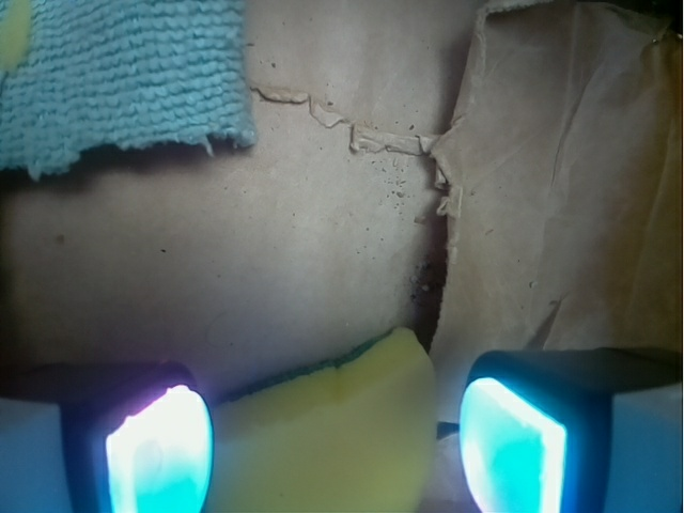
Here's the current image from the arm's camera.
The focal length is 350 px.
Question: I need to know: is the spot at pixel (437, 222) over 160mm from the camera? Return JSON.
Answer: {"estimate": false}

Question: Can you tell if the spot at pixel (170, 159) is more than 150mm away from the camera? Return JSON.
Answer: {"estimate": false}

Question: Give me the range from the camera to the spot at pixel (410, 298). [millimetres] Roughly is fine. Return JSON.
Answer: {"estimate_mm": 106}

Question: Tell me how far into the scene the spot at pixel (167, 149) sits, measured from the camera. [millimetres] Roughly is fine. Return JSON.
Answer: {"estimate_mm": 76}

